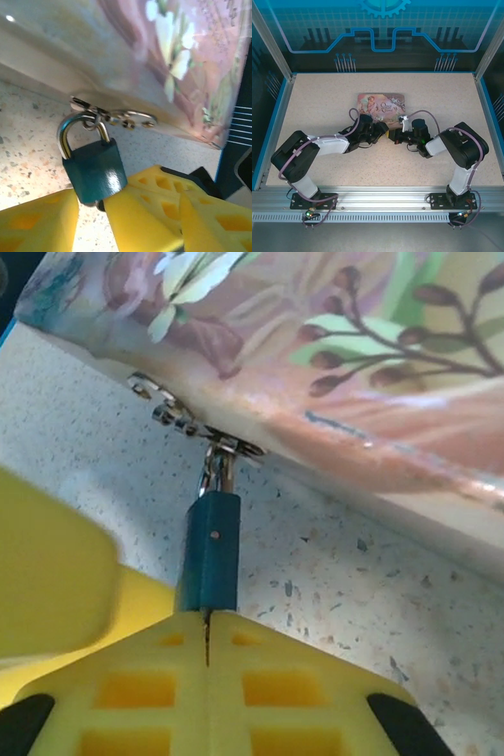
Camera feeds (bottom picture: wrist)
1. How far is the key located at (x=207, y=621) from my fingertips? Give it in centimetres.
0.9 centimetres
